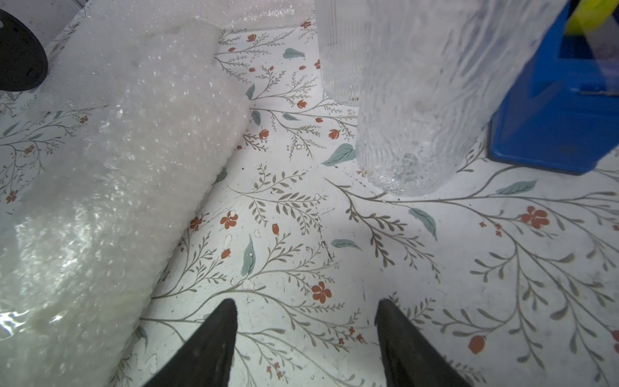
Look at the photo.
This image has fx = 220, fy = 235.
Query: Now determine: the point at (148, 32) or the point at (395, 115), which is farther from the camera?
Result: The point at (148, 32).
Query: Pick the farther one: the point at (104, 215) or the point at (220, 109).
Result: The point at (220, 109).
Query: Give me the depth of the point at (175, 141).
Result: 175 mm.
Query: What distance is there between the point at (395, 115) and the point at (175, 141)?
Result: 165 mm.
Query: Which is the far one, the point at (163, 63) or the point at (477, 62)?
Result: The point at (163, 63).
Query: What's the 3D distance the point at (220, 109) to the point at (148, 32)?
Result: 341 mm.
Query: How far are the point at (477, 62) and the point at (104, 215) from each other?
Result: 223 mm.
